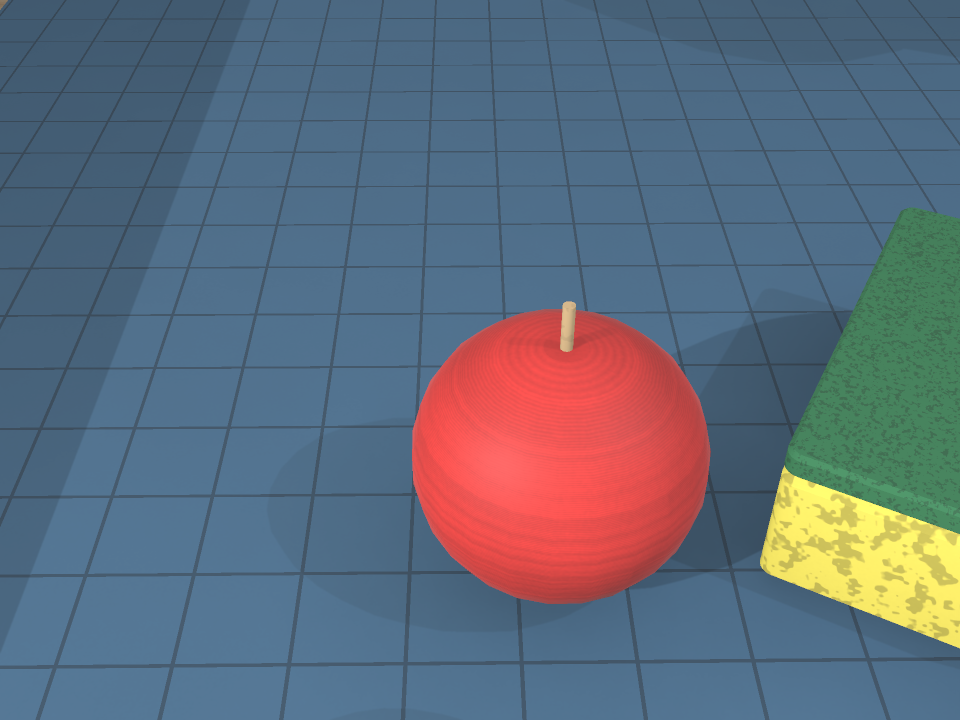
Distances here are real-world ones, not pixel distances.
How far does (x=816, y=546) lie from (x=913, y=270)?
0.080 m

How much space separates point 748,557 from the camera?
0.247 metres

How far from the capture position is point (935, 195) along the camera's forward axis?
0.367m

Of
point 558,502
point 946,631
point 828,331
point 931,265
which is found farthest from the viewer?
point 828,331

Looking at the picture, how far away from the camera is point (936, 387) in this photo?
0.235 meters

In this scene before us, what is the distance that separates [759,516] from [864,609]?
3.3 centimetres

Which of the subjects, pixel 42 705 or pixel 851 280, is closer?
pixel 42 705

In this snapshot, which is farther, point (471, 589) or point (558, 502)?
point (471, 589)

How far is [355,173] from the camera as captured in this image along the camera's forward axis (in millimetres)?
377

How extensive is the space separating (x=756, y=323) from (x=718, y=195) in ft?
0.228

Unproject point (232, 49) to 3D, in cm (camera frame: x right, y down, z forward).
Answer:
(-10.1, -12.7, 45.4)

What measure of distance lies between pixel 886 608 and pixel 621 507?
6.8cm

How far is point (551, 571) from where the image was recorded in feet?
0.684

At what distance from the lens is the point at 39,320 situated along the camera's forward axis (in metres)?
0.313

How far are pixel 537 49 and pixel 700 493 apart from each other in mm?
283

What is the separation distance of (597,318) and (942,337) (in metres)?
0.083

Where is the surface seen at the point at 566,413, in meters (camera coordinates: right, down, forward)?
(0.016, 0.010, 0.203)

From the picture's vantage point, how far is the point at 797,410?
0.285 meters

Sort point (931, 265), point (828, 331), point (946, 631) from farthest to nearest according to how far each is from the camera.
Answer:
point (828, 331) > point (931, 265) > point (946, 631)

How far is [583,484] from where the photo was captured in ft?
0.660

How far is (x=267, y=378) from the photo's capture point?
294mm

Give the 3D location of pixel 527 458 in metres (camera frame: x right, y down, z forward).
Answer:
(0.009, 0.018, 0.202)

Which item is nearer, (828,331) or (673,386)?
(673,386)
